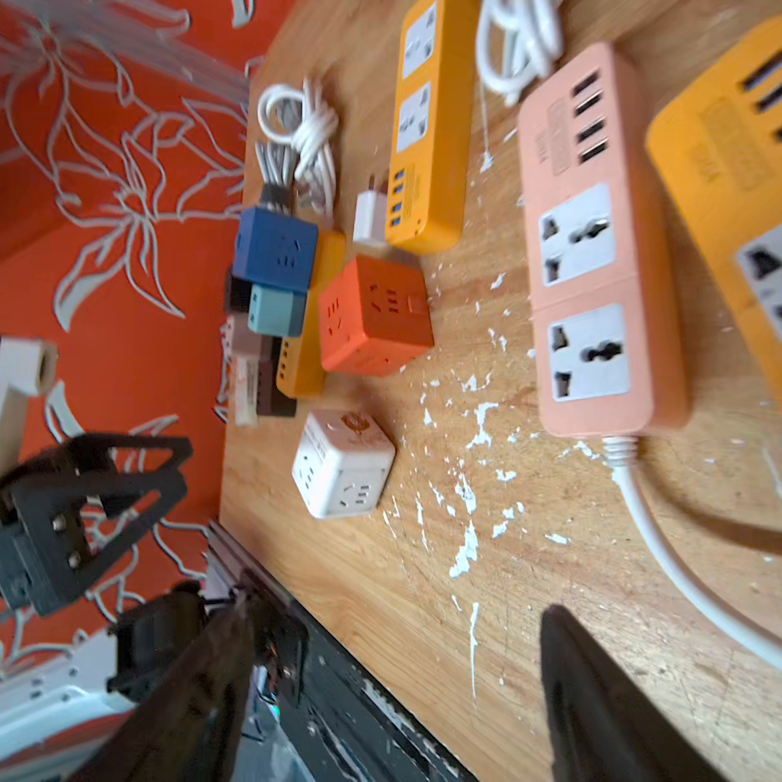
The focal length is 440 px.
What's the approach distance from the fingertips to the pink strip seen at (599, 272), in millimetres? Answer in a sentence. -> The fingertips would draw even with the pink strip seen at (599, 272) after a forward move of 118 millimetres.
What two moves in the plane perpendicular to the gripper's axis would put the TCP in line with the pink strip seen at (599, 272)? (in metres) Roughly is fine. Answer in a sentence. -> To line the gripper up with the pink strip seen at (599, 272) in its own frame, it should move 0.08 metres to the right and 0.05 metres up.
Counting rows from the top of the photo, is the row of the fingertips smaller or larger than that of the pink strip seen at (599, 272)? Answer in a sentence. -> The row number is larger for the fingertips.
